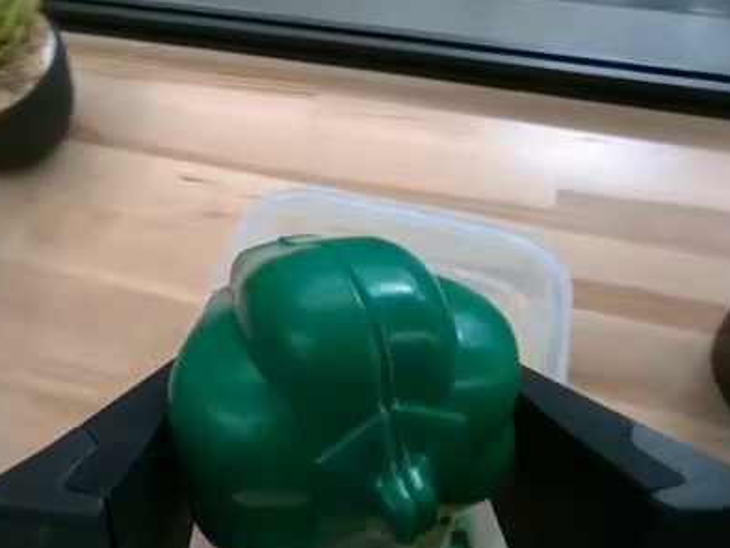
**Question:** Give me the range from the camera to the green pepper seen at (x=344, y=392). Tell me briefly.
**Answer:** Roughly 2.7 inches from the viewpoint.

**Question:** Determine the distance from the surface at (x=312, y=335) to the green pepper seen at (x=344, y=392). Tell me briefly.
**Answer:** Roughly 0.3 inches in a straight line.

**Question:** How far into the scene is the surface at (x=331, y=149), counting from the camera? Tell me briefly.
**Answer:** Maybe 14.3 inches.

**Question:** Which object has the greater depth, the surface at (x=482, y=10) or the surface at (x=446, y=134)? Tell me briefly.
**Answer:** That would be the surface at (x=482, y=10).

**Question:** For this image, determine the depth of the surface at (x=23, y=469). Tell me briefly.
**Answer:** Its depth is about 2.4 inches.

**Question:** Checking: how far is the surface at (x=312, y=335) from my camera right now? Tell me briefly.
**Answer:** Roughly 2.7 inches from the viewpoint.

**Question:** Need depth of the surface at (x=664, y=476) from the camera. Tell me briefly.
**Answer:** Close to 2.6 inches.

